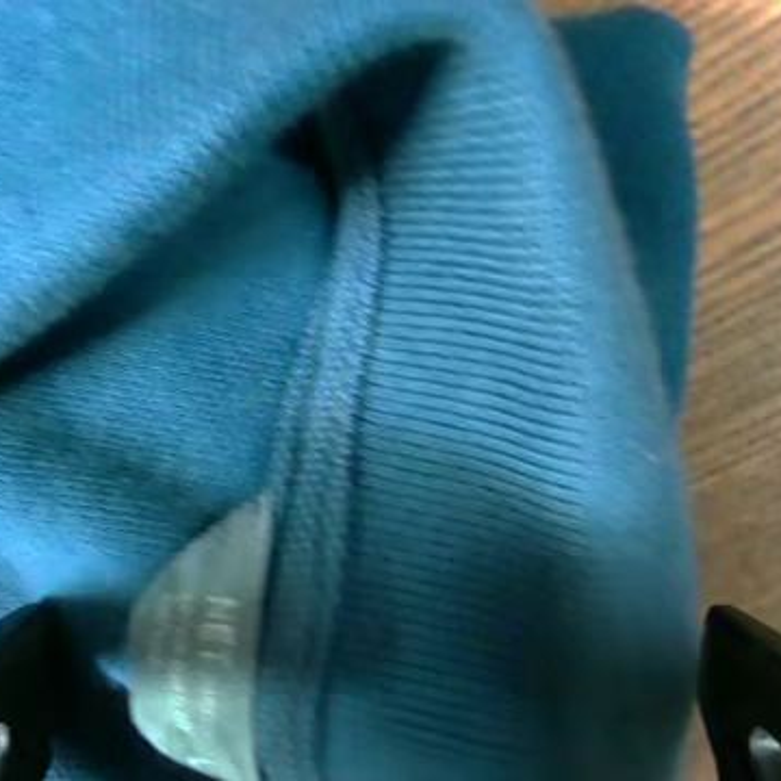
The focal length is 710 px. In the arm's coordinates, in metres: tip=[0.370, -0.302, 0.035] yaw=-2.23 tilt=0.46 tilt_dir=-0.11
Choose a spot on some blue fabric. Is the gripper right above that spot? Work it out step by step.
Blue fabric: pixel (150, 259)
Where the gripper would land: (378, 640)
Gap right in the picture ≈ -0.035 m
Gap up in the picture ≈ 0.052 m
Picture right, in the arm's axes = (cos(yaw), sin(yaw)) = (cos(-2.23), sin(-2.23)) = (-0.612, -0.790)
Picture up, in the arm's axes = (-sin(yaw), cos(yaw)) = (0.790, -0.612)
Move = gap right × picture right + gap up × picture up = -0.035 × (-0.612, -0.790) + 0.052 × (0.790, -0.612) = (0.062, -0.004) m
New position = tip + move = (0.370, -0.302) + (0.062, -0.004) = (0.432, -0.306) m
Length of the move = √(0.062² + (-0.004)²) = 0.062 m
Lined up (within 0.02 m)? 0.062 ≥ 0.02, so no
